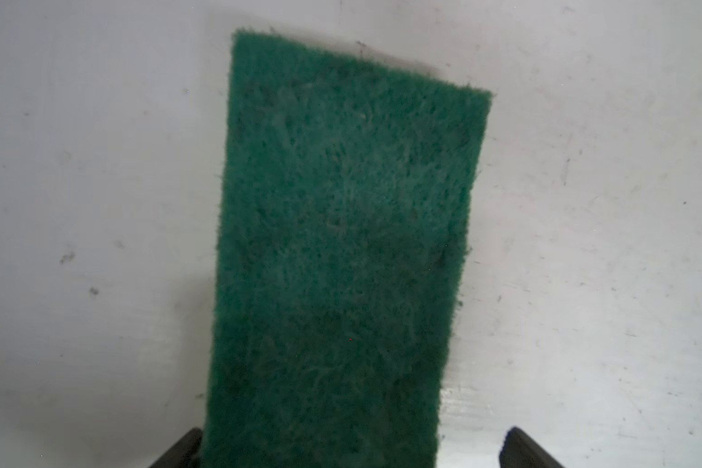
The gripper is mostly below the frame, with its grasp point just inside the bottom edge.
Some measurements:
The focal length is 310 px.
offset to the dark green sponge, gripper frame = Left by 3 mm / up by 51 mm / forward by 14 mm
